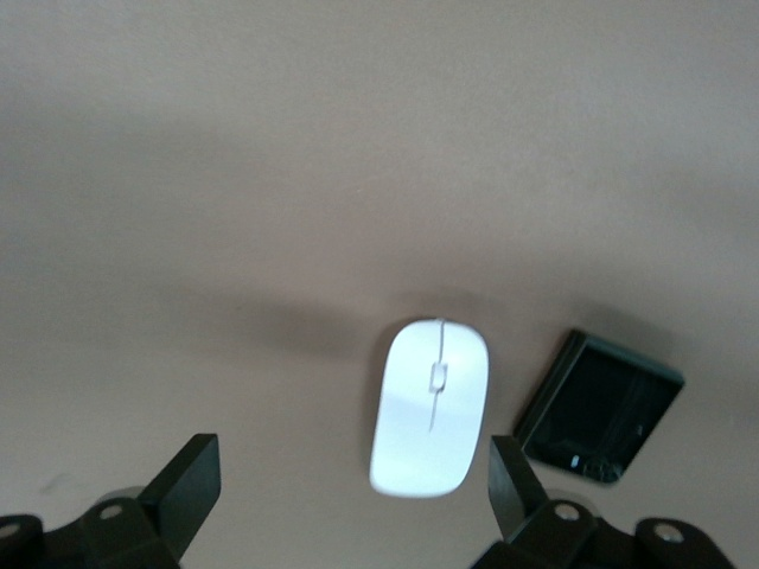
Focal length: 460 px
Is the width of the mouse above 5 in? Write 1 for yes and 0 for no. 0
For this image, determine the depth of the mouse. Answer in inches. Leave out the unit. 9.5
